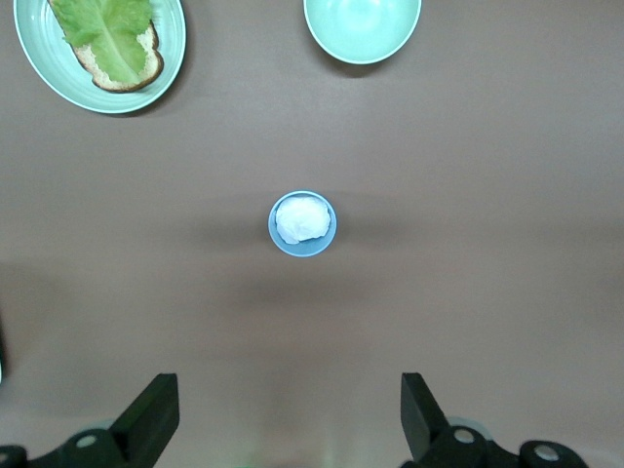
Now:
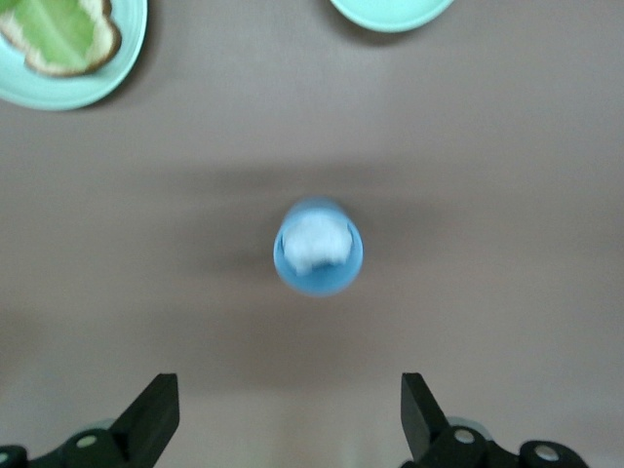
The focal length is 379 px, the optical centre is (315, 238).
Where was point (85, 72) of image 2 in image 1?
[135, 89]
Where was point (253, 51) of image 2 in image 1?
[260, 77]
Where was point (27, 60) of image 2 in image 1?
[93, 79]
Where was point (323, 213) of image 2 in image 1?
[308, 199]
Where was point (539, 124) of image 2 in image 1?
[478, 139]
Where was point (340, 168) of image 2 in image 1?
[324, 168]
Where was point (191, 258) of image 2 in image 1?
[203, 237]
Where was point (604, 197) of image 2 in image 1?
[534, 199]
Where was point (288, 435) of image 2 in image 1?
[275, 402]
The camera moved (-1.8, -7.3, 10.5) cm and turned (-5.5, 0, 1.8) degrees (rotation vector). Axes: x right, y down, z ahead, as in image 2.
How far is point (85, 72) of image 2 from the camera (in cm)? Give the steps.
Same point in image 1: (135, 89)
Lens distortion: small
Without the rotation = (135, 89) rotated by (5.5, 0, -1.8) degrees = (122, 51)
Parallax in x = 122 - 85 = 37 px
Pixels from centre = 122 - 315 = -193 px
Depth = (focal length * move right - pixels from centre * move ahead) / parallax = (379 * (-1.8) - (-193) * 10.5) / 37 = (-682.2 - (-2026.5)) / 37 = 1344.3 / 37 = 36.3 cm
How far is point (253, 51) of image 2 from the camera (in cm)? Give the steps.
Same point in image 1: (260, 77)
Lens distortion: small
Without the rotation = (260, 77) rotated by (5.5, 0, -1.8) degrees = (252, 34)
Parallax in y = 34 - 51 = -17 px
Pixels from centre = 34 - 238 = -204 px
Depth = (focal length * move down - pixels from centre * move ahead) / parallax = (379 * (-7.3) - (-204) * 10.5) / (-17) = (-2766.7 - (-2142)) / (-17) = -624.7 / (-17) = 36.7 cm
